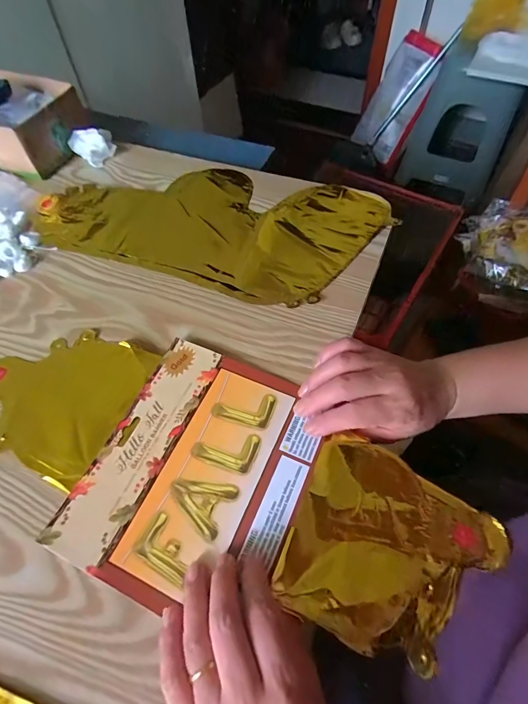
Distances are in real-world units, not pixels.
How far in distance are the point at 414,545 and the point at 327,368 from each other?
14.4cm

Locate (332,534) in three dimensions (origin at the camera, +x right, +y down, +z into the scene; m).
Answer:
(0.050, 0.134, 0.271)

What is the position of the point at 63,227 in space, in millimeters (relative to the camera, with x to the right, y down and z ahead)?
(-253, -157, 465)

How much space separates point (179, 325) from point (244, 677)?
276 mm

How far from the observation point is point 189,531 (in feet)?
0.882

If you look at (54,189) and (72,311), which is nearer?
(72,311)

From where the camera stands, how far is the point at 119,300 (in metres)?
0.396

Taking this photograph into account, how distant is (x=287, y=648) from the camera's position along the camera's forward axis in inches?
8.03

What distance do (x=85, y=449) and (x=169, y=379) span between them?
8.8 centimetres

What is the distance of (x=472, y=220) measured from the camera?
2.567 feet

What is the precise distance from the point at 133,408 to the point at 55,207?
33.6cm

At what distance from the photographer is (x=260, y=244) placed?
0.427 meters

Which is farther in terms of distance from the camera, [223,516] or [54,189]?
[54,189]

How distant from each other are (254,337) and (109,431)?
0.154 metres

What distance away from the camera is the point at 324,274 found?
400mm

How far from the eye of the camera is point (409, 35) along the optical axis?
155.8 centimetres

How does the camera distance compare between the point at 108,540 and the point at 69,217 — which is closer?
the point at 108,540

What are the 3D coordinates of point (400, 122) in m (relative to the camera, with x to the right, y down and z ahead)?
(0.592, -0.998, 1.600)

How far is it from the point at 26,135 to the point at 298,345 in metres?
0.481

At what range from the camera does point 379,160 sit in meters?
1.779

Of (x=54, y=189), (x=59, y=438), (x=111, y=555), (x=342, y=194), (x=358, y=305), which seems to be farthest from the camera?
(x=54, y=189)

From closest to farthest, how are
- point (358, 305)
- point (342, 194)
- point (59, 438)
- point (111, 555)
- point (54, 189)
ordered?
point (111, 555) < point (59, 438) < point (358, 305) < point (342, 194) < point (54, 189)

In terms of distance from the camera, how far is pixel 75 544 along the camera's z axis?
26.6cm
